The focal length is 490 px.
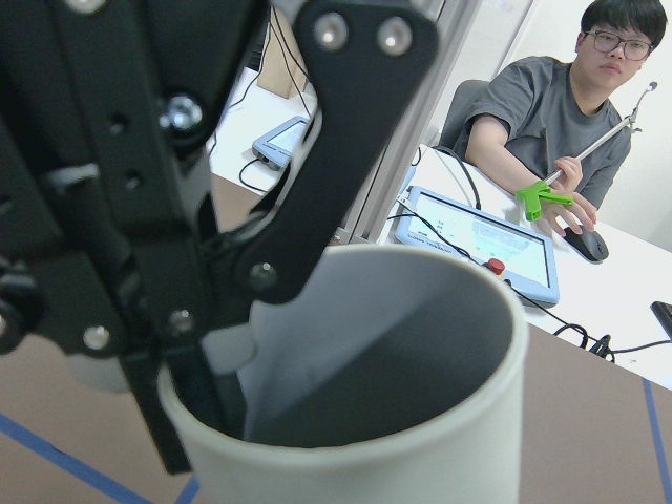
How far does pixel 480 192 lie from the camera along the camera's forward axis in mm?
1135

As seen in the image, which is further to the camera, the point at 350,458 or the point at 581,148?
the point at 581,148

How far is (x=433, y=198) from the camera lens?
97.4cm

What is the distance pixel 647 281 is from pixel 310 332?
3.625 feet

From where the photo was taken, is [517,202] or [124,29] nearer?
[124,29]

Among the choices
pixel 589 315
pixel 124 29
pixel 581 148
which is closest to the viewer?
pixel 124 29

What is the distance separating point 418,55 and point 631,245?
127.6 centimetres

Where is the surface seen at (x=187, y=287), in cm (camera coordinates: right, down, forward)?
(-3.0, 0.7, 9.9)

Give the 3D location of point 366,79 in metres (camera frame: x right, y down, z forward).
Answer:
(0.005, -0.029, 0.082)

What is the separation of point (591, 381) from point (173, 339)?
1.926ft

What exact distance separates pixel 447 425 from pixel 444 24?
1.477 feet

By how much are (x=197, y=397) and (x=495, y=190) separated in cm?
115.2

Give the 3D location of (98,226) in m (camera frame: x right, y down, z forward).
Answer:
(-0.047, -0.005, 0.096)

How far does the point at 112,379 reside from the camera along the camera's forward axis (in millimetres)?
111

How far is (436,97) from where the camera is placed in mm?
496

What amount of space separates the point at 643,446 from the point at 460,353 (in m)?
0.50

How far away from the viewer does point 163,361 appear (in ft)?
0.36

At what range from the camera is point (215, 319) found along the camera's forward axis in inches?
4.15

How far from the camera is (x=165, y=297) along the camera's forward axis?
0.326 feet

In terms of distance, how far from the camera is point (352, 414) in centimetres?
15.6

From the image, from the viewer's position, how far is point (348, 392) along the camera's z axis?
0.16 meters

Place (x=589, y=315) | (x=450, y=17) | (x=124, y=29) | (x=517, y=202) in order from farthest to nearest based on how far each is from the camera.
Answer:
(x=517, y=202) > (x=589, y=315) > (x=450, y=17) > (x=124, y=29)
